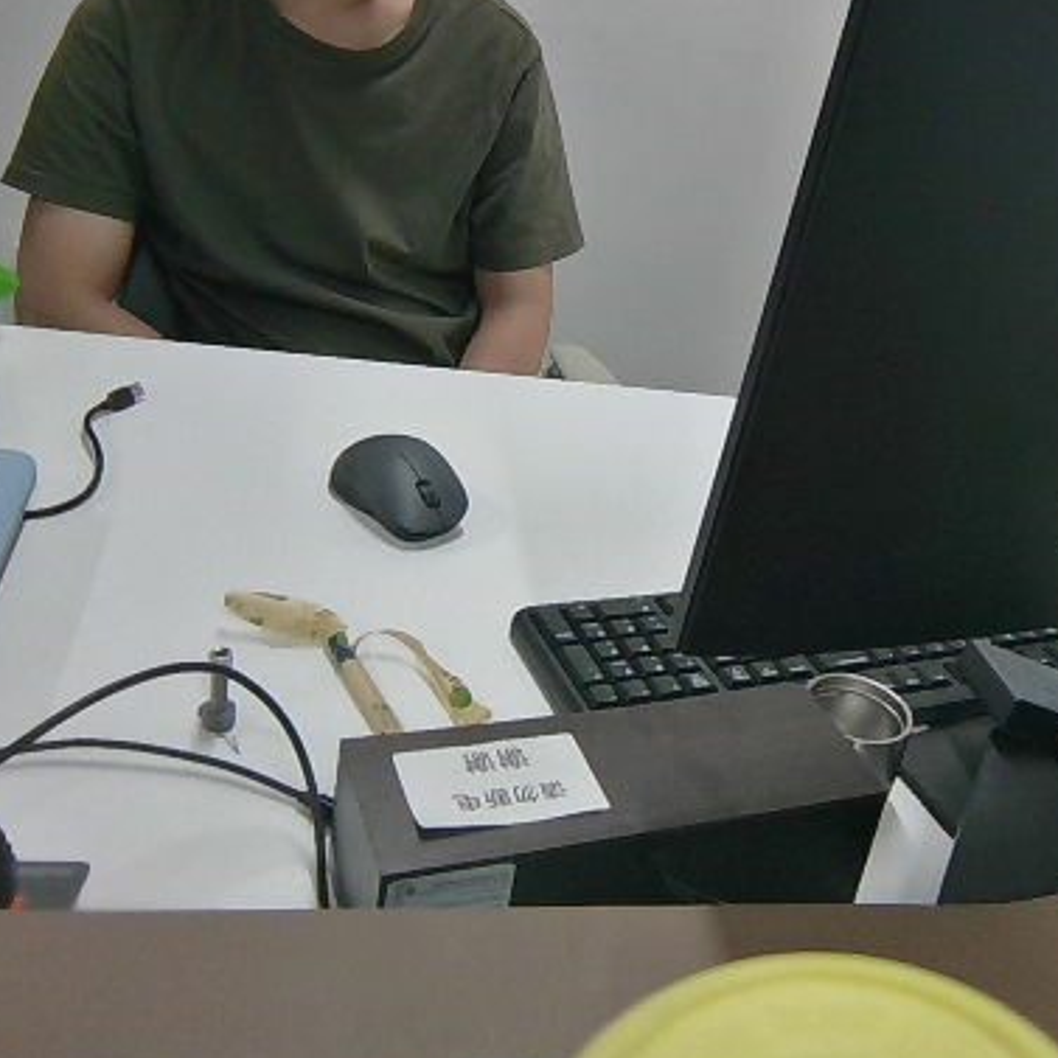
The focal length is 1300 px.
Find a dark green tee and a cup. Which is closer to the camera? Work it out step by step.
Dark green tee: at (318, 195), depth ≈ 120.7 cm
Cup: at (874, 717), depth ≈ 67.6 cm
Compare the depths: 67.6 < 120.7
Closer to the camera: cup
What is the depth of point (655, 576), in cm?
84.0
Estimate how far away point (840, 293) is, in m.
0.462
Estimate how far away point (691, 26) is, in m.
2.240
